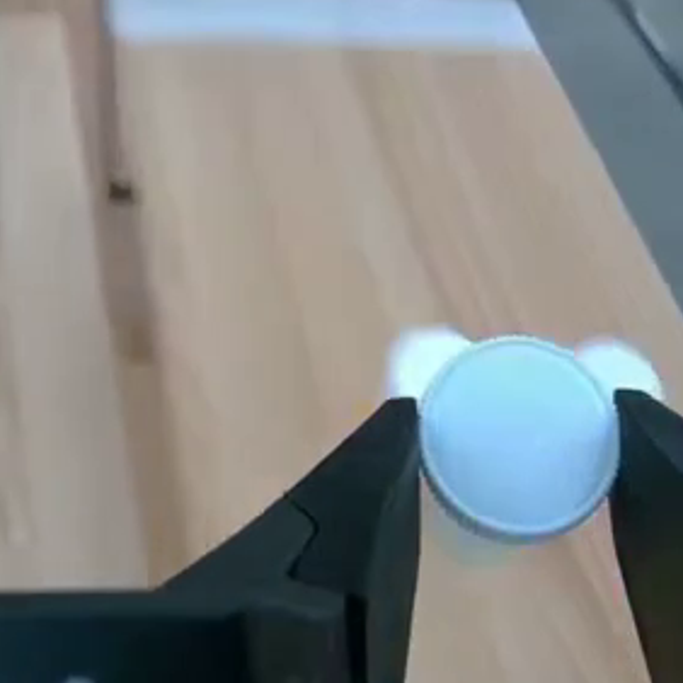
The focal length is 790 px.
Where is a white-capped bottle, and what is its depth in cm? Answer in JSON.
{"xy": [517, 439], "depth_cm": 10.2}
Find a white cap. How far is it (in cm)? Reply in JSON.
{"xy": [480, 492], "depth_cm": 10.0}
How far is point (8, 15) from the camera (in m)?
0.50
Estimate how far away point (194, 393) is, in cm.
23.5
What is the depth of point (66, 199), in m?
0.43
